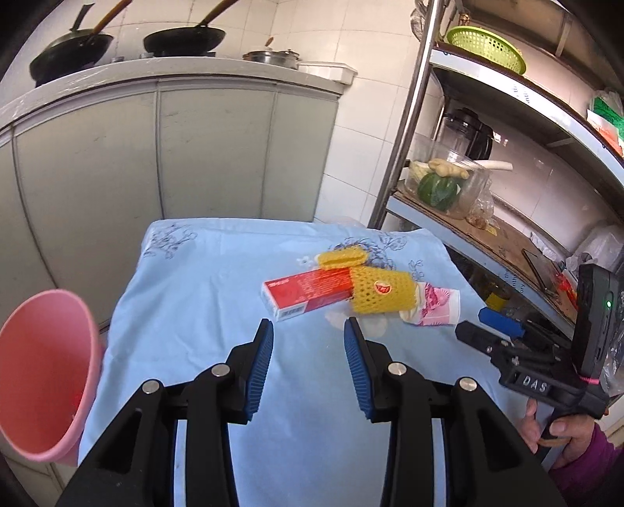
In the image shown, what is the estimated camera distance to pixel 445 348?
0.823 ft

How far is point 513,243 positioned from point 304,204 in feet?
2.960

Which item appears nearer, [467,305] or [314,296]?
[314,296]

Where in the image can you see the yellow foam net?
[380, 291]

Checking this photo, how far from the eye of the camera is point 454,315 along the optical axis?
0.910 feet

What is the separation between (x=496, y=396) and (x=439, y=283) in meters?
0.202

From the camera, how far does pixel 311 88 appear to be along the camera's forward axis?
0.732 meters

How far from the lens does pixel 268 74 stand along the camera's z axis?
0.560 metres

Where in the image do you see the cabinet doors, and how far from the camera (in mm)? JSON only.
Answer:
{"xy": [218, 152], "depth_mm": 623}

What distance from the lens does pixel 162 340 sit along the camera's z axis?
19.3 centimetres

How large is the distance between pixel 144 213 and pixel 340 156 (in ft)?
2.743

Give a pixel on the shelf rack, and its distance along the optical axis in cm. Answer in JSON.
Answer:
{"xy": [497, 245], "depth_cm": 44.3}

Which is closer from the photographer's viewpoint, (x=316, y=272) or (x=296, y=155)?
(x=316, y=272)

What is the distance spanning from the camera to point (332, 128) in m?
0.957

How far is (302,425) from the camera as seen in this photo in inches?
6.51

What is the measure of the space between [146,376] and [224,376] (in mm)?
158

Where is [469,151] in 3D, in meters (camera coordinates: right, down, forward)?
(0.466, -0.332, 0.534)

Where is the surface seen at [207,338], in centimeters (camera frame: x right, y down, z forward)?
(-10.0, 7.1, 21.1)

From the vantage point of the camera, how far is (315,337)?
0.784 ft

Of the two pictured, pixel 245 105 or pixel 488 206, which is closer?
pixel 488 206
